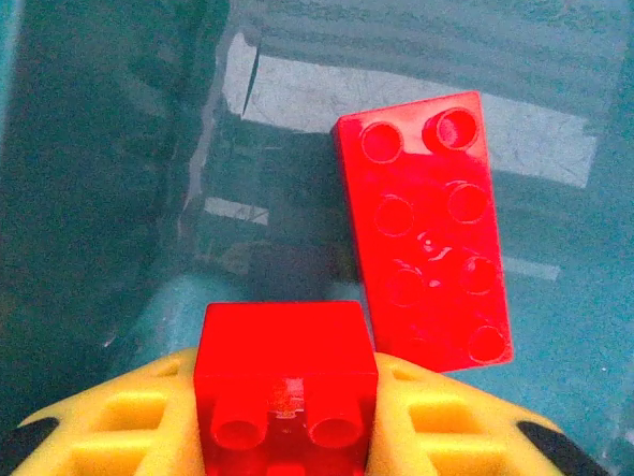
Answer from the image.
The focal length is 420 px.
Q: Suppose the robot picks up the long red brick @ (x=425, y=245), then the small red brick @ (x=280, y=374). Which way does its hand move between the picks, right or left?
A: left
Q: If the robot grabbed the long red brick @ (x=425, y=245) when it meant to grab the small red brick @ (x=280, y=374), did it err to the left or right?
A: right
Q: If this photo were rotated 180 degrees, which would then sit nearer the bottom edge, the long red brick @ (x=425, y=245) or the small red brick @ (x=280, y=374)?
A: the long red brick
